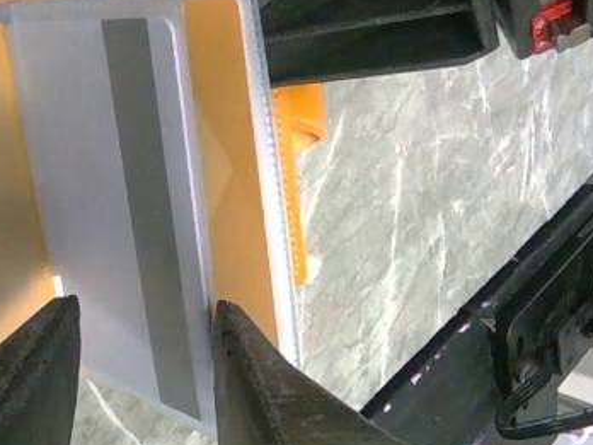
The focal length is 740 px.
Question: Between the surface at (149, 77) and the surface at (17, 311), what's closest to the camera?
Answer: the surface at (149, 77)

Question: Give an estimate of the distance between the surface at (70, 290) and the surface at (471, 48).
Answer: 106 mm

Question: How far is the surface at (140, 343) from me, looking through this camera?
Answer: 163 mm

Question: Is it the surface at (384, 333) or the surface at (70, 290) that's closer to the camera?
Answer: the surface at (70, 290)

Question: Checking: how far is the surface at (317, 244) from my camera right now?
Answer: 263 mm

Question: Tell me the distance from the viewpoint to the surface at (471, 48).
Answer: 168 mm

